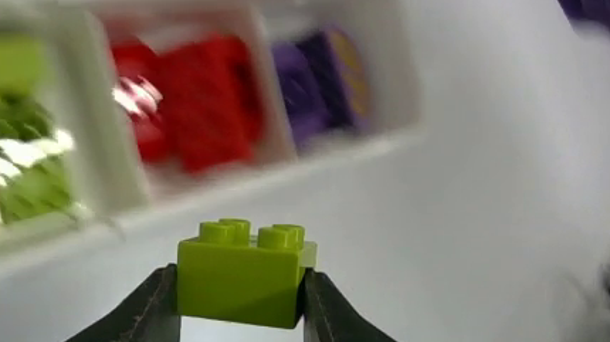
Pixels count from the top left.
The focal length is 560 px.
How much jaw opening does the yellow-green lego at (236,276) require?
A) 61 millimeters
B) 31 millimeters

B

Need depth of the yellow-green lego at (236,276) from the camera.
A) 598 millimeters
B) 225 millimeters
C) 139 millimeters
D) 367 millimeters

C

